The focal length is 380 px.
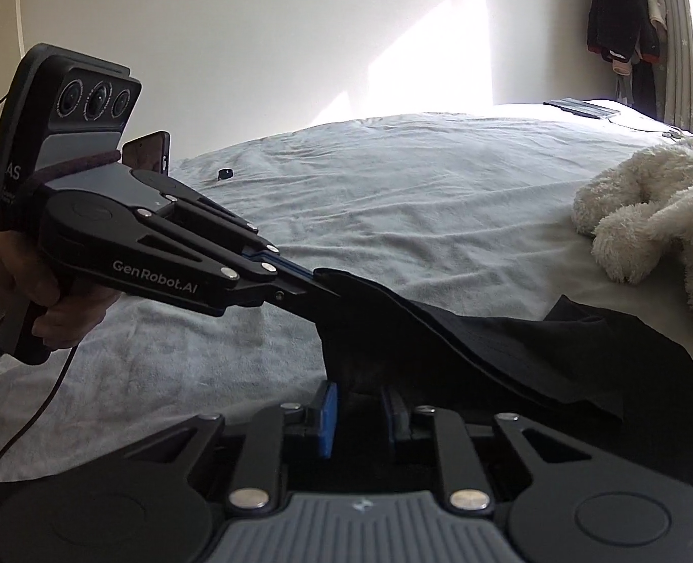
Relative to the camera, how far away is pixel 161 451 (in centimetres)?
7.1

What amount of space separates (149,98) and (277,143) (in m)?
0.886

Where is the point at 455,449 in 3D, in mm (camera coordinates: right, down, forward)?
(23, 36, 72)

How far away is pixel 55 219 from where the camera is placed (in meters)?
0.102

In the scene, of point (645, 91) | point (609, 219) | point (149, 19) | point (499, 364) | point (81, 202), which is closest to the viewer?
point (81, 202)

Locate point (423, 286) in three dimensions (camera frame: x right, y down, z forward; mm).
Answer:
(56, 4, 272)

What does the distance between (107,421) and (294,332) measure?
146mm

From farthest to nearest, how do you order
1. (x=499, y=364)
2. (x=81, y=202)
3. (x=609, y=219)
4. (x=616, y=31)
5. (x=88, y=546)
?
(x=616, y=31) → (x=609, y=219) → (x=499, y=364) → (x=81, y=202) → (x=88, y=546)

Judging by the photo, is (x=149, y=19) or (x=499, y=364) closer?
(x=499, y=364)

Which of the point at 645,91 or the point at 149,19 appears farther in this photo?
the point at 645,91

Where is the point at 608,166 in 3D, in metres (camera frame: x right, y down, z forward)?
(0.426, -0.195, 0.484)

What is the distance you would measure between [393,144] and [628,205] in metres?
0.493

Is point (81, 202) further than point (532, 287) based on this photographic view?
No

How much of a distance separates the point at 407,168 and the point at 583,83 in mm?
1921

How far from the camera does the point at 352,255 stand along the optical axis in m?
0.327

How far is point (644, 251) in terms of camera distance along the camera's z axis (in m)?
0.217

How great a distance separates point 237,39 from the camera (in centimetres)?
122.5

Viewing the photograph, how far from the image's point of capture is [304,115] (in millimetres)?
1456

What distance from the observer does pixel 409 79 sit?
147.6cm

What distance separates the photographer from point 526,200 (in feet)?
1.255

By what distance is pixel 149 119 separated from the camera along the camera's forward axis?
129.3cm

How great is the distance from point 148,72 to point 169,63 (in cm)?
9.6

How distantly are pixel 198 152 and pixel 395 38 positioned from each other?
96.7 cm
